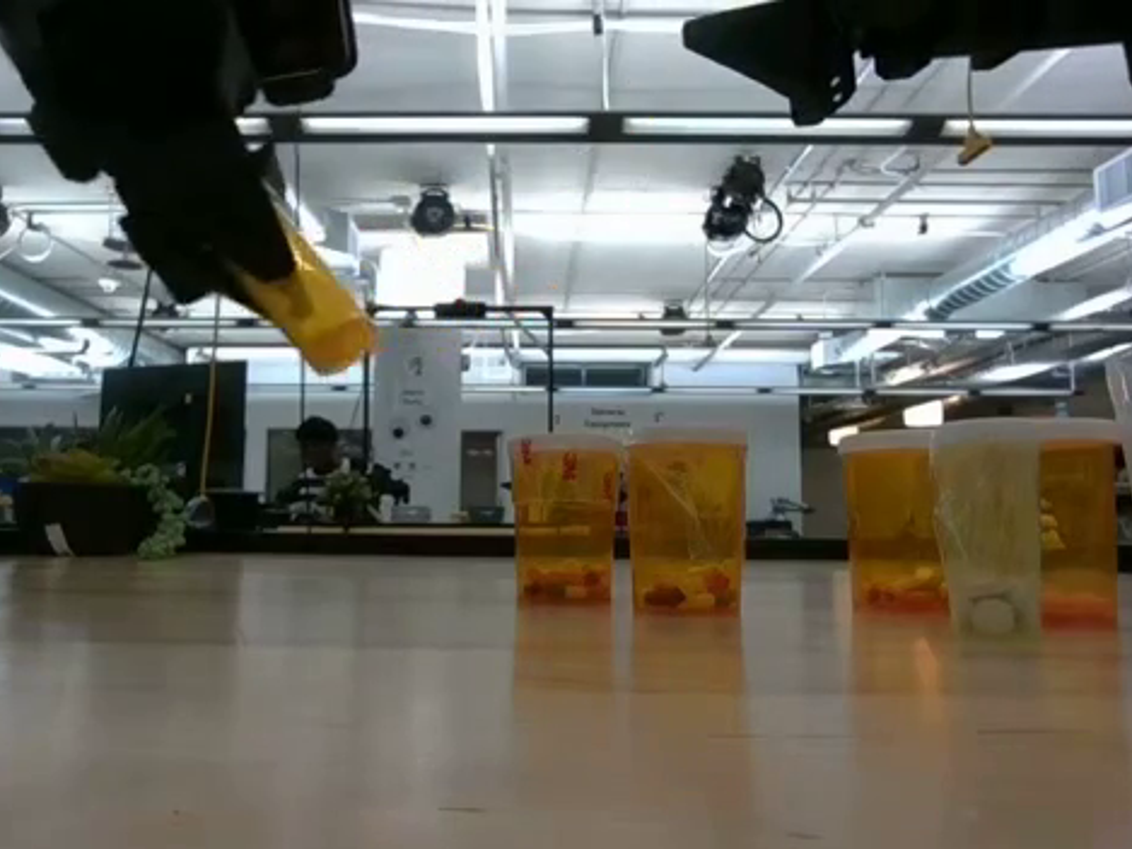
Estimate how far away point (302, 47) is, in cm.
28.3
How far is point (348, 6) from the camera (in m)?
0.272
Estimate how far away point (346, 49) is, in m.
0.289
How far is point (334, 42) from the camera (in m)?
0.285
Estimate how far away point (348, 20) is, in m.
0.277
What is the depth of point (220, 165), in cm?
22.1
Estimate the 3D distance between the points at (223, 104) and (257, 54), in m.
0.073
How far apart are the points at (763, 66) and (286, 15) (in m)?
0.220
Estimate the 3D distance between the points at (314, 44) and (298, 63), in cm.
1.0
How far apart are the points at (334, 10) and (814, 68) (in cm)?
23.0
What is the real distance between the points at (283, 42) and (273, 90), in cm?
2.9
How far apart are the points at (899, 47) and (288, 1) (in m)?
0.268
